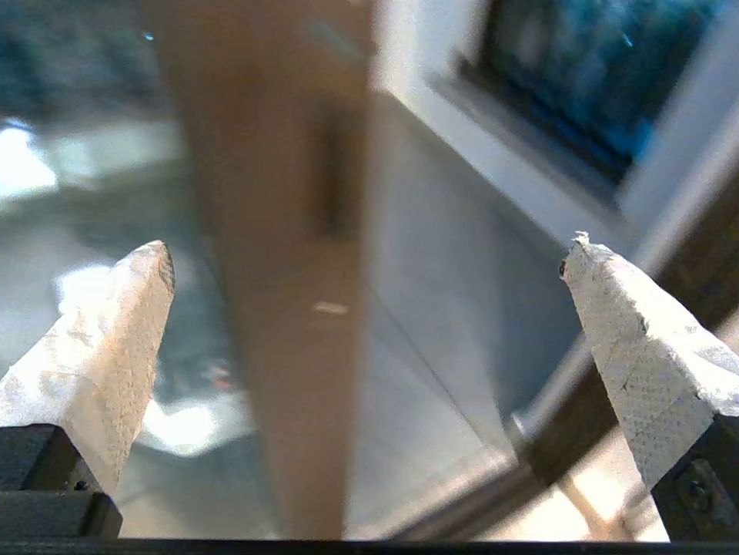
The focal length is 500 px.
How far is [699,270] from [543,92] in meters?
0.98

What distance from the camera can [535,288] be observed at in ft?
4.98

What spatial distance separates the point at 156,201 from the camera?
64.24 inches

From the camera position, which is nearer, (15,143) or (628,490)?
(628,490)

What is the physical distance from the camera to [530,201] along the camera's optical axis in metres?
1.56

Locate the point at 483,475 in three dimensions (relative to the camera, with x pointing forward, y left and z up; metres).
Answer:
(1.149, -0.255, -0.447)

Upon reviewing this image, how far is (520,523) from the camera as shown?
1090 millimetres

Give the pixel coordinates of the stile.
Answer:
[281, 230]

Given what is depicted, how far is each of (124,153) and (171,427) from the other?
92.4cm

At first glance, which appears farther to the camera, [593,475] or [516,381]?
[516,381]

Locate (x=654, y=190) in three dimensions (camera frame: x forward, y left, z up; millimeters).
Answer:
(1227, -665, 204)

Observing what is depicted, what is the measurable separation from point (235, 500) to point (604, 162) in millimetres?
1281

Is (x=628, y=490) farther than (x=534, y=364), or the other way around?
(x=534, y=364)

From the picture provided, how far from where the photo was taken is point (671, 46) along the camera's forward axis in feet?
3.97

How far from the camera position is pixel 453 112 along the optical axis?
166.2 centimetres

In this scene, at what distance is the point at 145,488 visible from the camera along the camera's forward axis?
107.4 centimetres

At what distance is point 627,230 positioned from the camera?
1.33 metres

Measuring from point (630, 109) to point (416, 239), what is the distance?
26.31 inches
